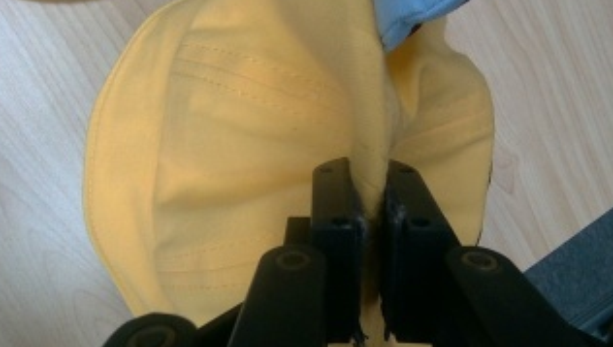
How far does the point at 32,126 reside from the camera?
0.810 feet

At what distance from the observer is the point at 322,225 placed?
3.10 inches

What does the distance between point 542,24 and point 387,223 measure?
0.30 m

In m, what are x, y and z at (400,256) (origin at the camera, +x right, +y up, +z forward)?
(0.018, -0.016, 0.079)

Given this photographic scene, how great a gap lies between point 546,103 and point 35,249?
36.3cm

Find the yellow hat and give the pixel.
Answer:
(239,138)

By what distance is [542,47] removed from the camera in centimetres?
31.0

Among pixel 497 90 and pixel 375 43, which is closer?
pixel 375 43

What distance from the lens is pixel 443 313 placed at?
7.4 cm

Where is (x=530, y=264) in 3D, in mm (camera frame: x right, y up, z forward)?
(178, -72, 327)

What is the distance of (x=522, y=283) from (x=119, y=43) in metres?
0.26

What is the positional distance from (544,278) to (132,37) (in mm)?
1163

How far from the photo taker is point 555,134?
32.0cm

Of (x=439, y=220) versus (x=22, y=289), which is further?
(x=22, y=289)

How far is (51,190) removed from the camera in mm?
252

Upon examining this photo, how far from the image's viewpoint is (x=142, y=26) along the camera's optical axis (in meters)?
0.24

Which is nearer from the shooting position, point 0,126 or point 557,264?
point 0,126

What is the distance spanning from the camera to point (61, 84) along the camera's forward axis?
24.8cm
